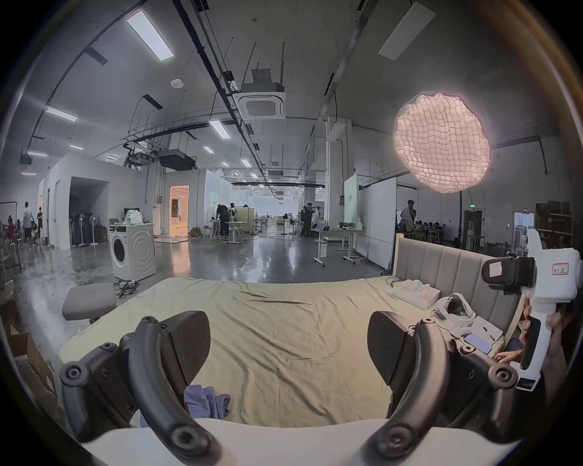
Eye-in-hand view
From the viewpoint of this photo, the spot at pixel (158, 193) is 5.950 m away.
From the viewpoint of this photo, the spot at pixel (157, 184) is 5.781 m away.
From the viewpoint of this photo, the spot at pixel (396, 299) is 0.933 m away.
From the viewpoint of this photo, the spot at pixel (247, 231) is 7.026 m away.
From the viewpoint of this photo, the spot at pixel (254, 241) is 6.228 m away.
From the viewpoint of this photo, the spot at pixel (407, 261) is 1.195 m away.
